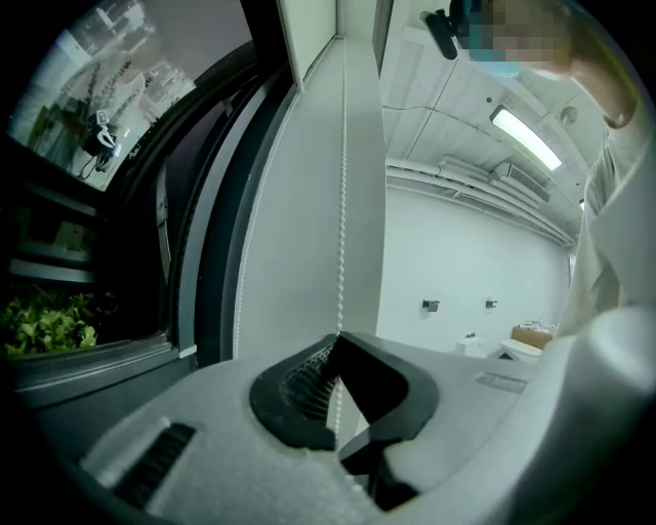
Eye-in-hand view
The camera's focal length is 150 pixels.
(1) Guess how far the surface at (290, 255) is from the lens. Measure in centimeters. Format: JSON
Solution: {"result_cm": 23.2}
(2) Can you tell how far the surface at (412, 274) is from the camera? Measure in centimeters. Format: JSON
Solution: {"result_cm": 168.2}
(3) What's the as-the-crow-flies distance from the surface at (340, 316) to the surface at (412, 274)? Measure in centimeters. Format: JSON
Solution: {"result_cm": 173.9}
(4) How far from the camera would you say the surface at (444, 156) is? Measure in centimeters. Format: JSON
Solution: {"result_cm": 139.1}
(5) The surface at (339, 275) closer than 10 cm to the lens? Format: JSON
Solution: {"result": false}
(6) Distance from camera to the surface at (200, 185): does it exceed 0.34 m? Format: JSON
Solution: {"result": false}
